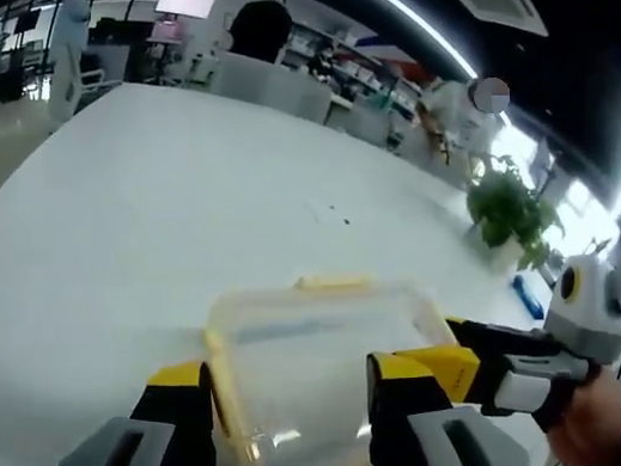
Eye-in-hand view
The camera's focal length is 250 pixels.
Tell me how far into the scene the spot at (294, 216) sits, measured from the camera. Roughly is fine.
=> 34 centimeters.
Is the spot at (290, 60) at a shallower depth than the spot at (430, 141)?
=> No.
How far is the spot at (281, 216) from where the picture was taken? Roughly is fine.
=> 32 centimeters.
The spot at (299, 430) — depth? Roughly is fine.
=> 13 centimeters.
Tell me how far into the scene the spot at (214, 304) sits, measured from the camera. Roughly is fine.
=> 19 centimeters.
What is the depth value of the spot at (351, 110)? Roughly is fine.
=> 214 centimeters.
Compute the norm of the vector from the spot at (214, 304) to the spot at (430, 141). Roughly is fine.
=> 144 centimeters.
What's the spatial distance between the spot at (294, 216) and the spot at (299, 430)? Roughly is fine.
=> 26 centimeters.
